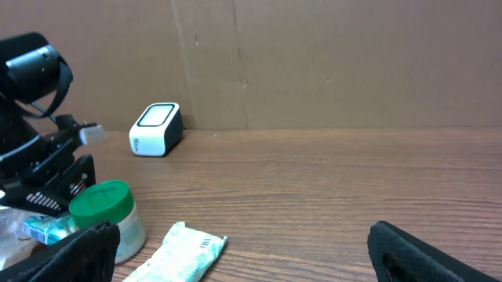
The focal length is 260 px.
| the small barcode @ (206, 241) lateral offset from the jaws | 52 mm left |
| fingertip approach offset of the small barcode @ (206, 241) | 155 mm |
